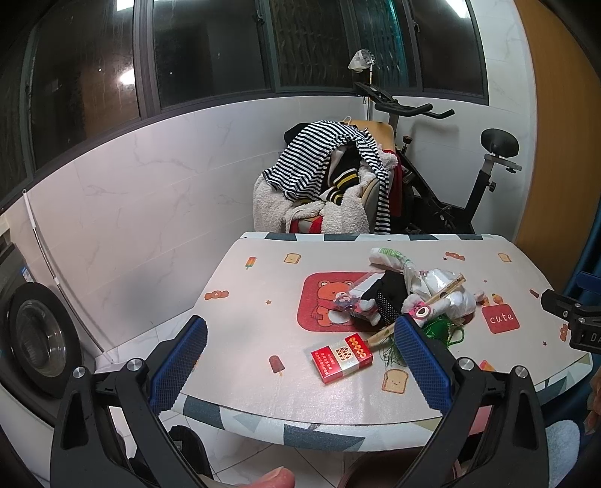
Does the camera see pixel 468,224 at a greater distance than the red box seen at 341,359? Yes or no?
yes
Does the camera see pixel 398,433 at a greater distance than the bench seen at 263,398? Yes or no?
no
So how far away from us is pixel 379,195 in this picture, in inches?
It's roughly 32.6 in from the lens.
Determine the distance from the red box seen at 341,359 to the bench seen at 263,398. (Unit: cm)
That's roughly 14.3 cm.
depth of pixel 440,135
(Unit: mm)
It's about 1099 mm away.
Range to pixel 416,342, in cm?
Its depth is about 8.8 cm.
